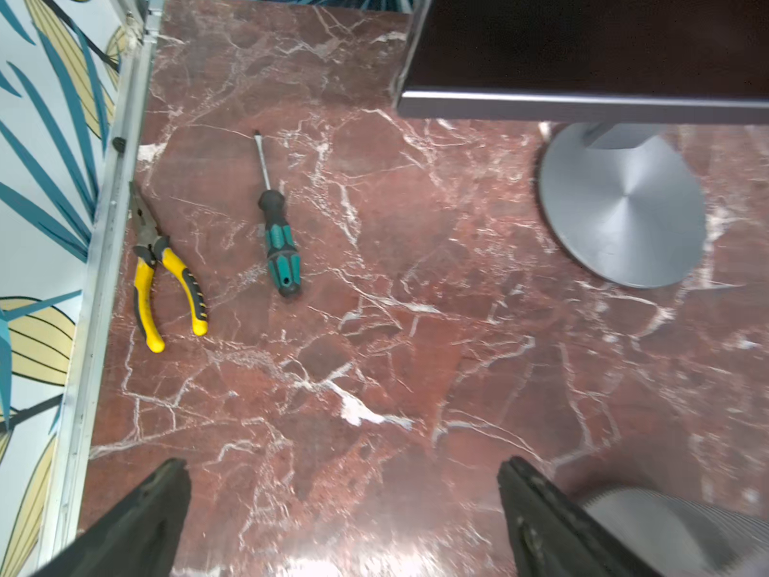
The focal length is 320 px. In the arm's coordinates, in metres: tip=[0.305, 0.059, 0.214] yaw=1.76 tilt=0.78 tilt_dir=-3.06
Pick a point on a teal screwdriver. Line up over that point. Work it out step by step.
Teal screwdriver: pixel (278, 235)
Going straight down, the gripper lands at: (319, 420)
Offset right in the picture ≈ -0.043 m
Offset up in the picture ≈ 0.154 m
Picture right, in the arm's axes = (cos(yaw), sin(yaw)) = (cos(1.76), sin(1.76)) = (-0.188, 0.982)
Picture up, in the arm's axes = (-sin(yaw), cos(yaw)) = (-0.982, -0.188)
Move = offset right × picture right + offset up × picture up = -0.043 × (-0.188, 0.982) + 0.154 × (-0.982, -0.188) = (-0.143, -0.071) m
New position = tip + move = (0.305, 0.059) + (-0.143, -0.071) = (0.162, -0.012) m
Length of the move = √((-0.143)² + (-0.071)²) = 0.160 m
Lined up to begin with (within 0.02 m)? 0.160 ≥ 0.02, so no
